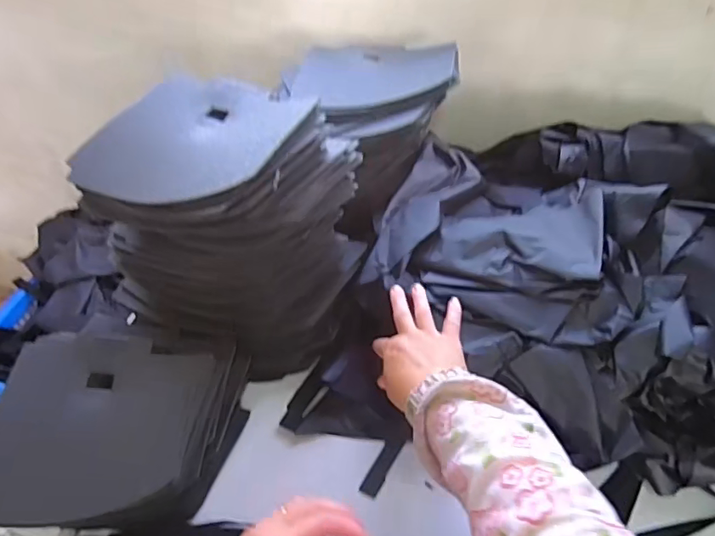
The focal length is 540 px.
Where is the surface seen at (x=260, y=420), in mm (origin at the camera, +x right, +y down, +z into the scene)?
(-117, 185, 637)

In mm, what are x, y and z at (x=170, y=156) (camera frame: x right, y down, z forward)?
(-197, -116, 566)

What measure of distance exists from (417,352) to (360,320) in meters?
0.180

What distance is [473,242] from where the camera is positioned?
0.638 m

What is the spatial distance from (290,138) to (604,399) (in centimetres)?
40.3

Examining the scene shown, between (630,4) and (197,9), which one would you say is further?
(197,9)

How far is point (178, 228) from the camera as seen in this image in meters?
0.560

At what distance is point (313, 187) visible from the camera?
0.551m

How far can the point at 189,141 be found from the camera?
57.7cm

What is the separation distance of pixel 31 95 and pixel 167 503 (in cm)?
114.6

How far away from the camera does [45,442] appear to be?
52.1 centimetres

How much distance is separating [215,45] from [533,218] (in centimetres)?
70.4

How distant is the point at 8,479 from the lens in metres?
0.498

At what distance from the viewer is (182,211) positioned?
513 mm

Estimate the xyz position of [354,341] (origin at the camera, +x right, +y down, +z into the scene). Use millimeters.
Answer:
(-5, 94, 681)

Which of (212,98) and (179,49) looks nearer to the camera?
(212,98)

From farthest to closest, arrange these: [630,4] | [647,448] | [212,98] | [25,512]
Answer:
[630,4], [212,98], [647,448], [25,512]

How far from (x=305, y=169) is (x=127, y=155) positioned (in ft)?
0.645

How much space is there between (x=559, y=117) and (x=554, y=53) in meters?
0.108

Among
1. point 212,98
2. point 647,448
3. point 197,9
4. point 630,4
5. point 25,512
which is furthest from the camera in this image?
point 197,9

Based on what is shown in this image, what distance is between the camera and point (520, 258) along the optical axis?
0.615 meters

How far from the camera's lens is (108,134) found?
0.589 m

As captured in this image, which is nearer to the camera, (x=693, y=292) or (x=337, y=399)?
(x=693, y=292)
